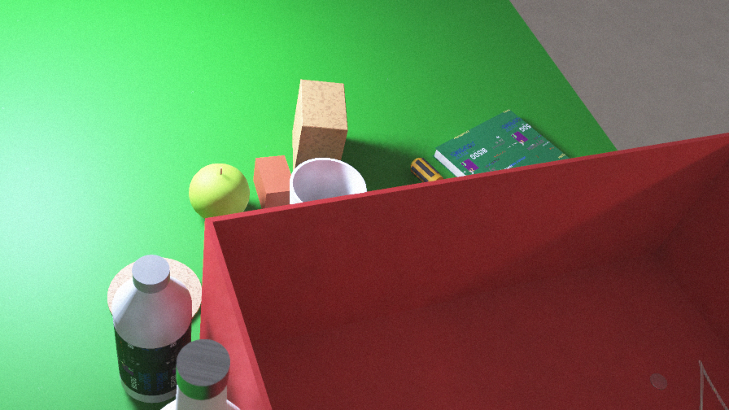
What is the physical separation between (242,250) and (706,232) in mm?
570

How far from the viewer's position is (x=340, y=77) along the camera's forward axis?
109.0cm

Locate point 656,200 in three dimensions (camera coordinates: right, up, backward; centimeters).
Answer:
(33.6, 0.5, -85.4)

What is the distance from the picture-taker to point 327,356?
77.8 centimetres

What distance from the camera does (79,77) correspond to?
988mm

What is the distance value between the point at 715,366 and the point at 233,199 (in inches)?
23.26

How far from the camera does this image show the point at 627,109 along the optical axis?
7.396 feet

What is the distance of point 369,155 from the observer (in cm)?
99.4

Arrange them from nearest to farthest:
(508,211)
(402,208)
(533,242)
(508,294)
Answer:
(402,208), (508,211), (533,242), (508,294)

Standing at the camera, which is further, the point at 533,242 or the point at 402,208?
the point at 533,242

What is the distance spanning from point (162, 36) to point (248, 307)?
1.755ft

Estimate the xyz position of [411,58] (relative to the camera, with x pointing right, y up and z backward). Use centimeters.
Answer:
(7.3, 22.8, -115.4)

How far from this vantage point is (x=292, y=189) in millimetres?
784

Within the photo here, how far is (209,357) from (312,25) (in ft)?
2.705

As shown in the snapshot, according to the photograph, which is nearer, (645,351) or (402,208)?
(402,208)

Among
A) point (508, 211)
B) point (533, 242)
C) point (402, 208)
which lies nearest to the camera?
point (402, 208)

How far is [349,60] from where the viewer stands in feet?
3.678

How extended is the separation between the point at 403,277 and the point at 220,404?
0.359m

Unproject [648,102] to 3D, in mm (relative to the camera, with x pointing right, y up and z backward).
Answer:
(877, 316, -2297)

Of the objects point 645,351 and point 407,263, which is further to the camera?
point 645,351

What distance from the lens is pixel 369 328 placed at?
0.811 metres

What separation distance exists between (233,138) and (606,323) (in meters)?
0.517

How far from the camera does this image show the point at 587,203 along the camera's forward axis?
799mm
